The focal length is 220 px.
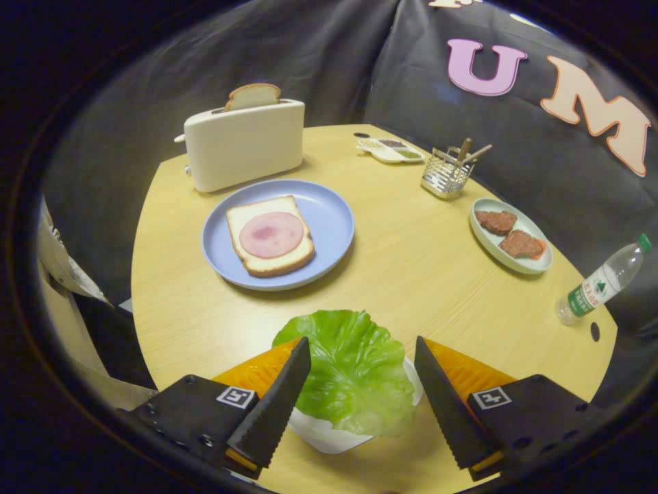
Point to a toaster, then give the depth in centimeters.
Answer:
(245,144), 33.0 centimeters

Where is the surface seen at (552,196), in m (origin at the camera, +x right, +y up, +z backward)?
(0.552, 0.163, -0.344)

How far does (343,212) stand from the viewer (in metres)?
0.32

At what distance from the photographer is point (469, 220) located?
1.165 ft

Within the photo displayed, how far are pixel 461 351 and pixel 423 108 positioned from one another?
33.13 inches

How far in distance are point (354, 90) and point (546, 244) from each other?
0.95m

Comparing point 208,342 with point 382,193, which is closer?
point 208,342

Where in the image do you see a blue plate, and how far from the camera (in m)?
(277,233), 0.291 m

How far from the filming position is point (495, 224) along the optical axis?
338mm

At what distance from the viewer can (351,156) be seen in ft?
1.75

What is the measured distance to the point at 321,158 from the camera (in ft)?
1.68

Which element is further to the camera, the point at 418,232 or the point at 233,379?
the point at 418,232

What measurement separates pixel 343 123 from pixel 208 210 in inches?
31.09

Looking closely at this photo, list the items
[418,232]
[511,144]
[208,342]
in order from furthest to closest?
[511,144]
[418,232]
[208,342]

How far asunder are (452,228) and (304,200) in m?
0.26

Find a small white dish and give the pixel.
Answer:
(332, 433)

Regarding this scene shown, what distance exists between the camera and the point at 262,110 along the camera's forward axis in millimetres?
295

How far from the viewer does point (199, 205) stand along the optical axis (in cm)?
37.1

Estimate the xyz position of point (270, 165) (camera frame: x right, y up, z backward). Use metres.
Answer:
(-0.118, 0.176, -0.395)

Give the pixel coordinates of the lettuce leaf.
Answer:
[353, 370]

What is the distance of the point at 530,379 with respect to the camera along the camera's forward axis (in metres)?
0.05
